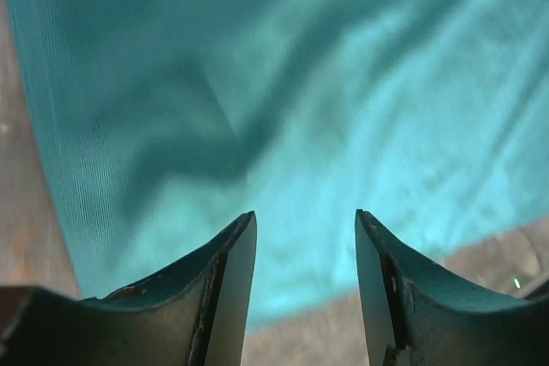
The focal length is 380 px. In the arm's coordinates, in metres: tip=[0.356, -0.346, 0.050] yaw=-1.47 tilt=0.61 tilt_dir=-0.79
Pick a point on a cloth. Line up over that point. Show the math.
Cloth: pixel (420, 83)
Going straight down, the gripper lands at: (266, 177)
Error right in the picture ≈ 0.089 m
Error up in the picture ≈ 0.034 m
Picture right, in the arm's axes = (cos(yaw), sin(yaw)) = (cos(-1.47), sin(-1.47)) = (0.101, -0.995)
Picture up, in the arm's axes = (-sin(yaw), cos(yaw)) = (0.995, 0.101)
Move = error right * picture right + error up * picture up = 0.089 * (0.101, -0.995) + 0.034 * (0.995, 0.101) = (0.043, -0.085) m
Target = tip + move = (0.356, -0.346) + (0.043, -0.085) = (0.399, -0.431) m
Distance to move = sqrt(0.043^2 + (-0.085)^2) = 0.095 m
Already lined up (within 0.02 m)? 0.095 >= 0.02, so no
